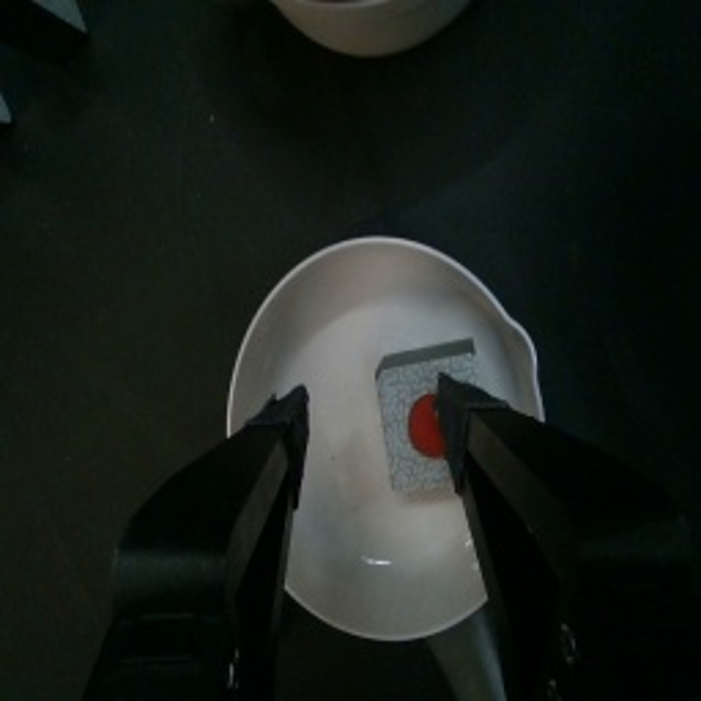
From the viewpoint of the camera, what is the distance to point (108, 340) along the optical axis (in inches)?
7.96

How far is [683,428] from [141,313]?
0.756ft

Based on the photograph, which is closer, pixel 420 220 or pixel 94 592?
pixel 420 220

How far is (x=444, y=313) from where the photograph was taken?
166mm

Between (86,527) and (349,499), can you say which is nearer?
(349,499)

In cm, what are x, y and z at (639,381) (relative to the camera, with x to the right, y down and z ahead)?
(11.3, 0.9, 16.6)

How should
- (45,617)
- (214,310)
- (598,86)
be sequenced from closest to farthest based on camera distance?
(598,86), (214,310), (45,617)

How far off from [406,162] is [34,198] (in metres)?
0.18

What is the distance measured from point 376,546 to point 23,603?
197mm

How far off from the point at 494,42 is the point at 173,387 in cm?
17.4

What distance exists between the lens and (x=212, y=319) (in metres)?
0.19

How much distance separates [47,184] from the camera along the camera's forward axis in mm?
202

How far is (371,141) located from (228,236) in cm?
6.8

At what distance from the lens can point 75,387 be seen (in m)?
0.21

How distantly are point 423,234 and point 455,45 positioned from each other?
5.6 centimetres

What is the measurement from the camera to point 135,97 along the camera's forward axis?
0.19 meters

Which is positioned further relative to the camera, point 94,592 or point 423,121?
point 94,592

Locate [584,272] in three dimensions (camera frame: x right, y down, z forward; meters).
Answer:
(0.091, -0.023, 0.166)

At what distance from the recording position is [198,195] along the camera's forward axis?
18.7cm

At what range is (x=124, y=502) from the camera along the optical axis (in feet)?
0.69

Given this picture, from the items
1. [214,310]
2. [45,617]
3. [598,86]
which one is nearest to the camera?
[598,86]

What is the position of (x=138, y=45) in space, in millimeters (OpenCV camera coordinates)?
(-93, -101, 187)

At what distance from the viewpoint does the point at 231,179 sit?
0.18 m
